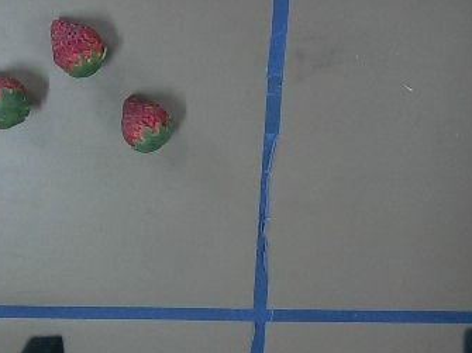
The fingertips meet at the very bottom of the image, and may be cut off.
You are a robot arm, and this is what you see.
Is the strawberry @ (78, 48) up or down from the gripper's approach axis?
up
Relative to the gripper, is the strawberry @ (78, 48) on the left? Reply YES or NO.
YES.
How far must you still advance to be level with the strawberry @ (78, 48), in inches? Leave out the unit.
9
